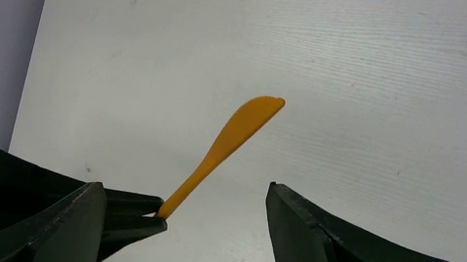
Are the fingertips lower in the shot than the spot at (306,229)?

No.

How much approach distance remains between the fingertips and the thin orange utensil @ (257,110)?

It's 35 millimeters.

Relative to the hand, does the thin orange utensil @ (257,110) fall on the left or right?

From what I can see, right.

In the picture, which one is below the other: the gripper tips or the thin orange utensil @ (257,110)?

In the picture, the gripper tips are below the thin orange utensil @ (257,110).

